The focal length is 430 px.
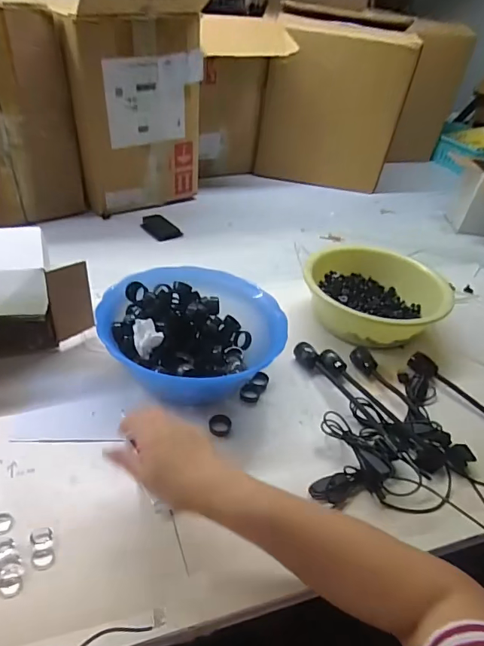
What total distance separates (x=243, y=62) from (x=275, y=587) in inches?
45.41

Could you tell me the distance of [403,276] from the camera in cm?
80.0

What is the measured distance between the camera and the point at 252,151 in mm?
1300

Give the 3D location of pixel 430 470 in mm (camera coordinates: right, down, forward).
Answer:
(230, 185, 521)

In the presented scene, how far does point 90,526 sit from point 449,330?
62.0 cm

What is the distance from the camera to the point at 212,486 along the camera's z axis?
359mm

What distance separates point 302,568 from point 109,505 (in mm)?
213

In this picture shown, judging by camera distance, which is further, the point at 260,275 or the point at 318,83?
the point at 318,83

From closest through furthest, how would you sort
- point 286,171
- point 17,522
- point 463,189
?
point 17,522 < point 463,189 < point 286,171

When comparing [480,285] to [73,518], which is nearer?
[73,518]

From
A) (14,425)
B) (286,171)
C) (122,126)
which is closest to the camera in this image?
(14,425)

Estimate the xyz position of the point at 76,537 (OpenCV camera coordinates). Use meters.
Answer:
(-0.167, 0.218, 0.399)

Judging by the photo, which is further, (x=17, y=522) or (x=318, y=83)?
(x=318, y=83)

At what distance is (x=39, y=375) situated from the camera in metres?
0.586

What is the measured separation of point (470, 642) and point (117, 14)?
3.277 ft

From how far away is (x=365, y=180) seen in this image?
135.0 centimetres

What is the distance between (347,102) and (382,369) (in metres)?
0.865

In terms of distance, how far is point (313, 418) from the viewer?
580 millimetres

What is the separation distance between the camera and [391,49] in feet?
3.839

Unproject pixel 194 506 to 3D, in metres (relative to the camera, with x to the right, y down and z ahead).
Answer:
(-0.041, 0.162, 0.357)

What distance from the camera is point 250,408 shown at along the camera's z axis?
0.581 meters

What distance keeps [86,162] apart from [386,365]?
73.5cm

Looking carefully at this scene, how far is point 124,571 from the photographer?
0.386m
